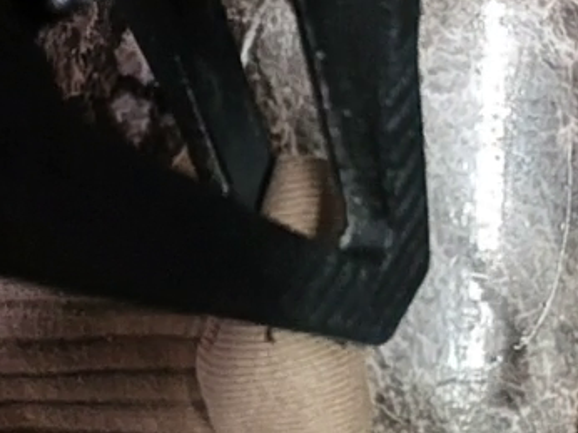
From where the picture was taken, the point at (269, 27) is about 10.9 cm away.
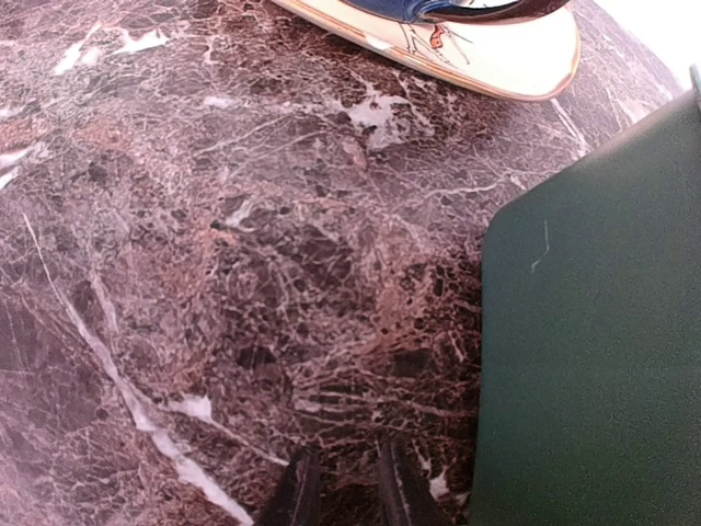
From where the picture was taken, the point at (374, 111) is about 12.8 cm away.
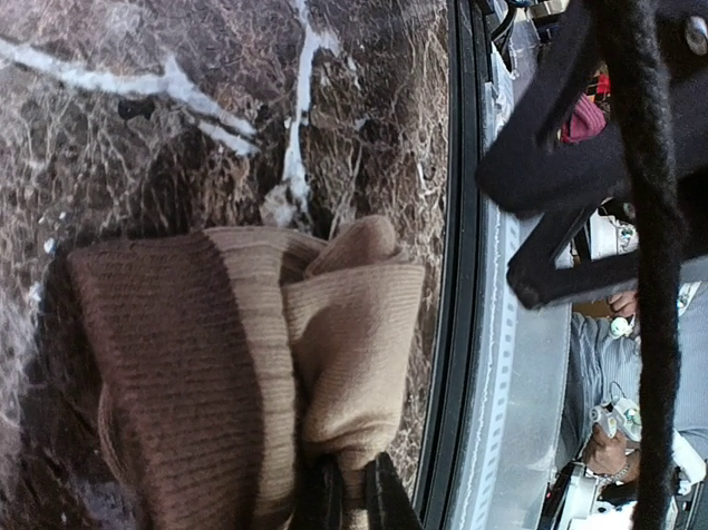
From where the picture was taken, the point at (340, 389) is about 8.3 cm away.
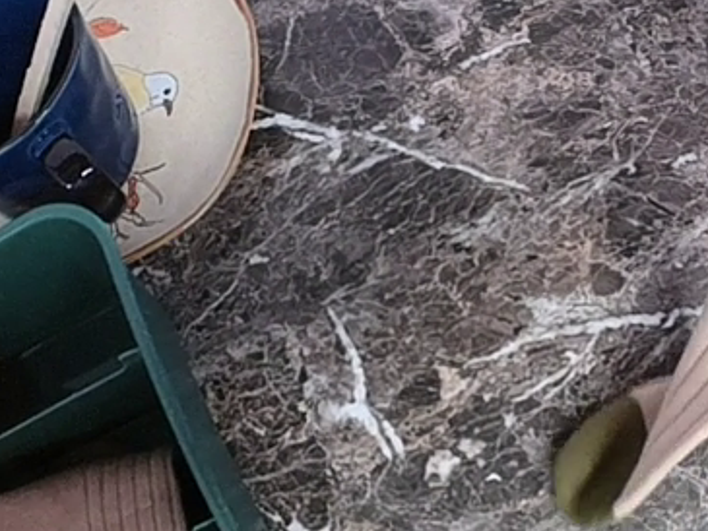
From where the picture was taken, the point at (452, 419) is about 27.3 cm away.
